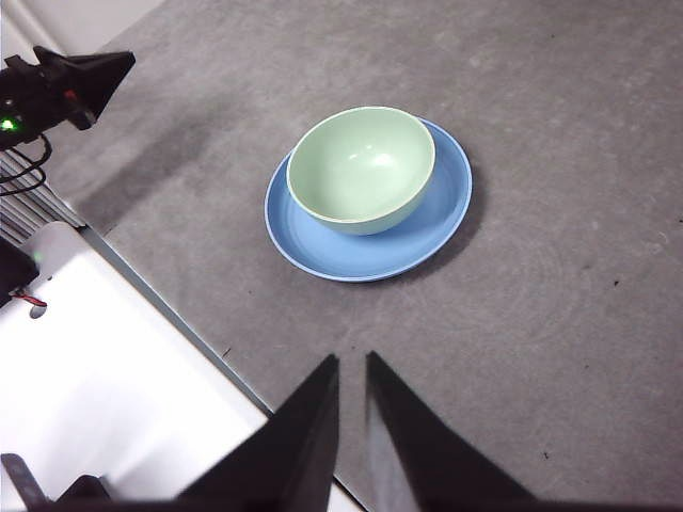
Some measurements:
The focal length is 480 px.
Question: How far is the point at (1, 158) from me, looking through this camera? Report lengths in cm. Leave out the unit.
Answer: 57.8

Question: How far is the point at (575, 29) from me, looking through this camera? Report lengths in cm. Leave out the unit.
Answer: 53.7

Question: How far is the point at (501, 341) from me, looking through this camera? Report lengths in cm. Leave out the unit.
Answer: 37.8

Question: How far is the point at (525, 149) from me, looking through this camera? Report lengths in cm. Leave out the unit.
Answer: 46.8

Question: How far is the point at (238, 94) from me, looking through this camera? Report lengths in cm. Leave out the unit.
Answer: 60.5

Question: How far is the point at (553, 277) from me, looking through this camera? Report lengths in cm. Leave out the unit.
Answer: 39.6

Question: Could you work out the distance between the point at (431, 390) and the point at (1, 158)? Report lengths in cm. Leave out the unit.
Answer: 56.8

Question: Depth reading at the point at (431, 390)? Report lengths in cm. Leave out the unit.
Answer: 37.0

